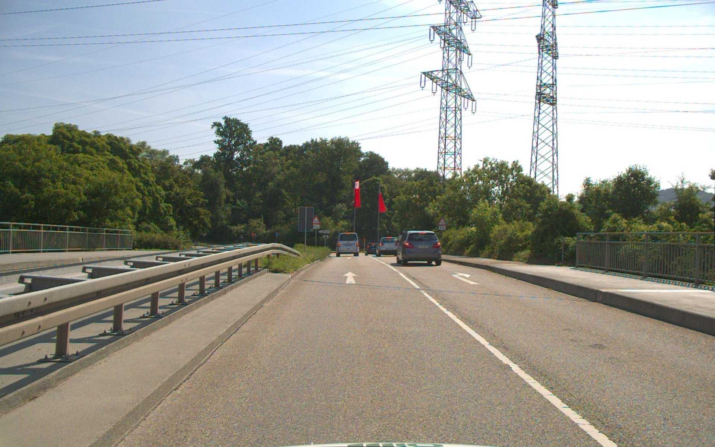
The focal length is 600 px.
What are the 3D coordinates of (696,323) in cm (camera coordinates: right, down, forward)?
(518, 153, 934)

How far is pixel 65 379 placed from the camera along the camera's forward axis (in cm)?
509

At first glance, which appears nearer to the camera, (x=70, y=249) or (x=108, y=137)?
(x=70, y=249)

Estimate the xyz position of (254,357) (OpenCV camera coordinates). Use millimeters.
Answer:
(-1270, 1535, 7022)

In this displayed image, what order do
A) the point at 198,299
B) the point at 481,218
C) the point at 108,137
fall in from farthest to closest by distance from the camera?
the point at 108,137 → the point at 481,218 → the point at 198,299

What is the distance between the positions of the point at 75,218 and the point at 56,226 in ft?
3.74

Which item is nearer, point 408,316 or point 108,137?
point 408,316

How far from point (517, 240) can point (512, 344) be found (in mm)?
22975

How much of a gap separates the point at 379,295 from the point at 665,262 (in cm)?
795

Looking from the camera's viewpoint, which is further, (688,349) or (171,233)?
(171,233)

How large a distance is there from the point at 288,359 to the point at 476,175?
50.5 meters

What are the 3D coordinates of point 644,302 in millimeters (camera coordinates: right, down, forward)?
(5159, 1437, 11015)

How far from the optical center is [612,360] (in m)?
7.13

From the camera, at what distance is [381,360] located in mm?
7054

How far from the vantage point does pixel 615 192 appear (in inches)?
965

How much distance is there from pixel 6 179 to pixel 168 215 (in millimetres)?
28170

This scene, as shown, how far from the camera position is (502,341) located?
8360mm

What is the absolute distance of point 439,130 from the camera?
74.4m

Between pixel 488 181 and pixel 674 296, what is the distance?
48.1 metres

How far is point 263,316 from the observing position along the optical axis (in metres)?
10.4

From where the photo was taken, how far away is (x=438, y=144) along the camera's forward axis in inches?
2928

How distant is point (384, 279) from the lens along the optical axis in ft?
61.9

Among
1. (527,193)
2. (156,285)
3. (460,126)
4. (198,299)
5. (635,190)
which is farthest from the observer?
(460,126)
